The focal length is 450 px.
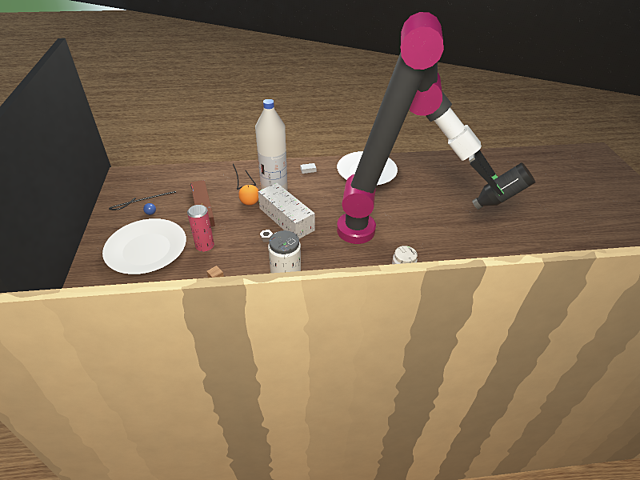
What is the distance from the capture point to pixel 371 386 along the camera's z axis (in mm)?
999

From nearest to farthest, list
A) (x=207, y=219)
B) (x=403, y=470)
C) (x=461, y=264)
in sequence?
1. (x=461, y=264)
2. (x=207, y=219)
3. (x=403, y=470)

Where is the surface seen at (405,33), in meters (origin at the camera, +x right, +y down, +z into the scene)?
(0.175, -0.425, 0.932)

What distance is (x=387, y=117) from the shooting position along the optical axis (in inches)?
41.64

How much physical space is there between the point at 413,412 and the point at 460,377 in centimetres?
17.2

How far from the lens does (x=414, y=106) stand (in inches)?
43.14

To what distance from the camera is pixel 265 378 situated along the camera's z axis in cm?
92.4

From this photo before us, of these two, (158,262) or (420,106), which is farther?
(158,262)

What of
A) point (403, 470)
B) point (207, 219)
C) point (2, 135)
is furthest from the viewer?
point (403, 470)

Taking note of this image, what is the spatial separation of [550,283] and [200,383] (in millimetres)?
695

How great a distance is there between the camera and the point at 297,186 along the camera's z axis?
4.966 feet

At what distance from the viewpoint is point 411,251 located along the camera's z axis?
114.8cm

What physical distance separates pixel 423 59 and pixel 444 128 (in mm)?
227

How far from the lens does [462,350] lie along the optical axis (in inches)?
36.88

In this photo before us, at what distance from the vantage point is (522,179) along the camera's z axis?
112.4 centimetres

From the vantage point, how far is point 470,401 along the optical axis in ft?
3.621

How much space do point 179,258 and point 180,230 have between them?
9.5cm

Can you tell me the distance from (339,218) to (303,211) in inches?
4.45

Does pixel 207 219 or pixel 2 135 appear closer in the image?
pixel 2 135

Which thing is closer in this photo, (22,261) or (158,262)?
(22,261)

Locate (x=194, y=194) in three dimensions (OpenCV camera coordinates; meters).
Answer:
(-0.391, -0.144, 1.417)

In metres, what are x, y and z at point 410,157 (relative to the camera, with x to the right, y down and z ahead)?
(0.328, -0.302, 1.655)

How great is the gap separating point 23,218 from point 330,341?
74.5 centimetres
